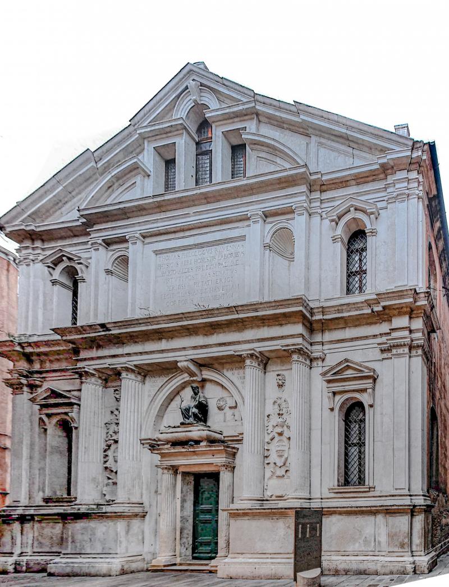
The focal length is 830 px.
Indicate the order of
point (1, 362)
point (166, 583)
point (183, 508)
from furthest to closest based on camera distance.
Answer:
point (1, 362) > point (183, 508) > point (166, 583)

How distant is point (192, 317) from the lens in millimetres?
20922

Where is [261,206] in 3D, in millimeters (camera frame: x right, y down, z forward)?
(977, -2276, 21594)

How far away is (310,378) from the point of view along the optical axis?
20.2 metres

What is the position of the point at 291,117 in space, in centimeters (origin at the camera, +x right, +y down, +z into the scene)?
(177, -463, 2173)

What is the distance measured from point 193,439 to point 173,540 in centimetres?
266

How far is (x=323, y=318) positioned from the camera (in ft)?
66.4

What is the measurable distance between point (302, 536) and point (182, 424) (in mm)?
5963

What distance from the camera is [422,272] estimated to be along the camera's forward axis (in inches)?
788

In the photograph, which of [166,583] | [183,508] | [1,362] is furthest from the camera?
[1,362]

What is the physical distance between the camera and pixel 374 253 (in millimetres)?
20391

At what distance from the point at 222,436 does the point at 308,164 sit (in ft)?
24.2

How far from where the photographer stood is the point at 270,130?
73.2 feet

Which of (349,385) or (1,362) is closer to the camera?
(349,385)

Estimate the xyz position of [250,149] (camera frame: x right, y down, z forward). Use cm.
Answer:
(71, -392, 2244)

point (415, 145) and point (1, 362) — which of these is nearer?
point (415, 145)

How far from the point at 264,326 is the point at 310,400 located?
6.92 feet

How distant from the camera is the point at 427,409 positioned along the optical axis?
20.3 metres

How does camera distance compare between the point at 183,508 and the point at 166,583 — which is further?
the point at 183,508

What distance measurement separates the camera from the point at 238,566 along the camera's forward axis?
60.6 feet

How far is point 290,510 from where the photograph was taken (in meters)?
18.4

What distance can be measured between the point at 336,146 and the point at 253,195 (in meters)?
2.48

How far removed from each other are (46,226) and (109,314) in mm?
3635
